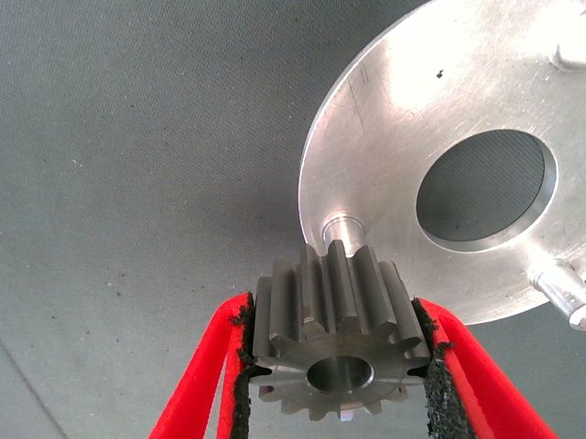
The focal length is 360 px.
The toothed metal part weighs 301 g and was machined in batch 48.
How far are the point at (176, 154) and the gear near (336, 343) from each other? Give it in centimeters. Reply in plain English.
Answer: Just about 8.9 centimeters.
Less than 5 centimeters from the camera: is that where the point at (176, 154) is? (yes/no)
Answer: no
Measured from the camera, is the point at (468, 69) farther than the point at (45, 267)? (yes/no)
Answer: no
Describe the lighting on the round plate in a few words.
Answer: Bright, with shiny glare
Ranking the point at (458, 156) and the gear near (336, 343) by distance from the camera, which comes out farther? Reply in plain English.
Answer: The point at (458, 156) is further away.
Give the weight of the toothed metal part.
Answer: 301 g
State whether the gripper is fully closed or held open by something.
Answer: Held partly open by an object
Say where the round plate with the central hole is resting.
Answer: It is resting on the dark grey surface.
